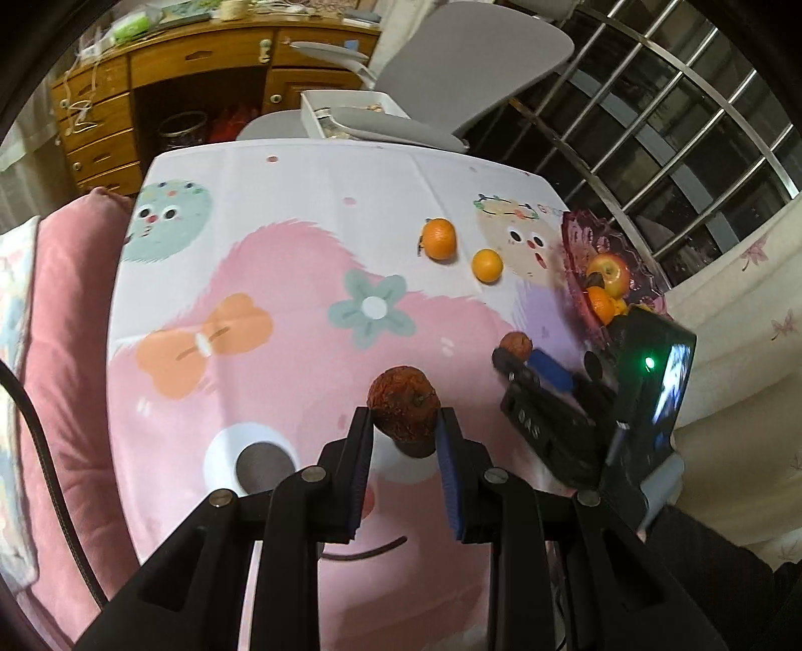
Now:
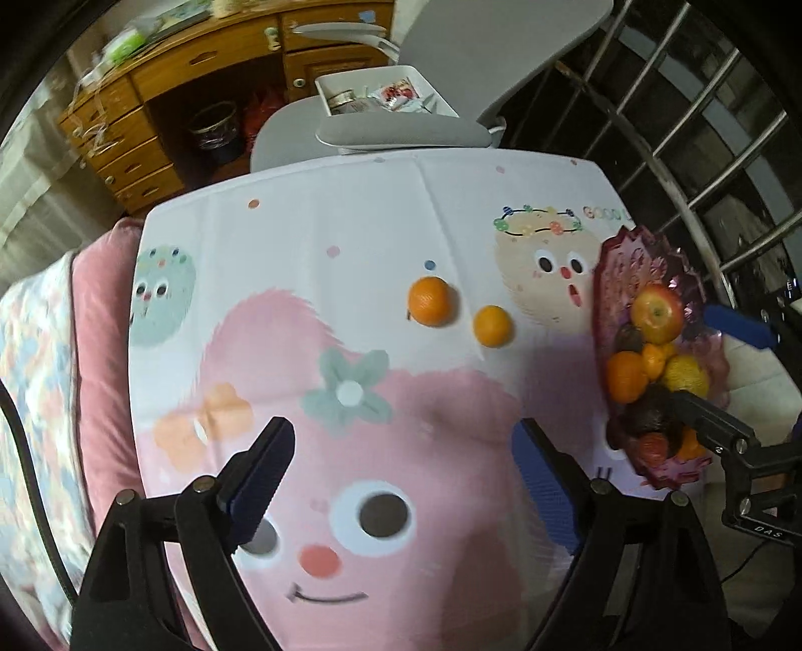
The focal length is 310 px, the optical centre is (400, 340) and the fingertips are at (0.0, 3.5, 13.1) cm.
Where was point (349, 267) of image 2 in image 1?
[364, 214]
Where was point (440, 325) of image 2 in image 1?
[445, 263]
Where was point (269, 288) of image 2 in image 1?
[291, 219]
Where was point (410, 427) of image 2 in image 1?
[432, 341]
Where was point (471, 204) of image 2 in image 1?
[454, 188]
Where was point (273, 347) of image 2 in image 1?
[296, 265]
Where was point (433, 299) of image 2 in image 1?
[445, 236]
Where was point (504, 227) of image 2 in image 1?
[481, 206]
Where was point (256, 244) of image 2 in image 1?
[276, 187]
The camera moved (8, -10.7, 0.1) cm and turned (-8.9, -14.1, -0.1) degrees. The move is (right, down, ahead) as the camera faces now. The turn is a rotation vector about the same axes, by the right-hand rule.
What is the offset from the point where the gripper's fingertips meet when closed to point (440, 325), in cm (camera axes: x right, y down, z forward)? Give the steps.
Same point in image 1: (445, 263)
Lens distortion: small
Without the rotation = (445, 263) rotated by (8.9, 14.1, 0.1) degrees = (533, 201)
Shift in y = 201 - 325 = -124 px
Pixels from centre = 201 - 340 = -139 px
Depth = (focal length * move down - pixels from centre * move ahead) / shift = (310 * (-10.7) - (-139) * 0.1) / (-124) = (-3317 - (-13.9)) / (-124) = -3303.1 / (-124) = 26.6 cm
Right of the camera = (x - centre x) * depth / focal length = (440 - 400) * 26.6 / 310 = 3.4 cm
Down from the camera = (y - centre y) * depth / focal length = (325 - 340) * 26.6 / 310 = -1.3 cm
Offset = (right, down, depth) - fingertips = (3.4, -1.3, 26.6) - (0.0, 3.5, 13.1) = (3.4, -4.8, 13.5) cm
Is that point where the fingertips would close? no
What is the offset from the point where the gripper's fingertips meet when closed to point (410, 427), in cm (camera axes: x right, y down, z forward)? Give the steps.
Same point in image 1: (432, 341)
Lens distortion: small
Without the rotation = (432, 341) rotated by (8.9, 14.1, 0.1) degrees = (514, 291)
Shift in y = 291 - 427 = -136 px
Pixels from centre = 291 - 340 = -49 px
Depth = (focal length * move down - pixels from centre * move ahead) / shift = (310 * (-10.7) - (-49) * 0.1) / (-136) = (-3317 - (-4.9)) / (-136) = -3312.1 / (-136) = 24.4 cm
Right of the camera ~ 0.9 cm
Down from the camera ~ 7.1 cm
Offset = (right, down, depth) - fingertips = (0.9, 7.1, 24.4) - (0.0, 3.5, 13.1) = (0.9, 3.6, 11.3) cm
Is that point where the fingertips would close? no
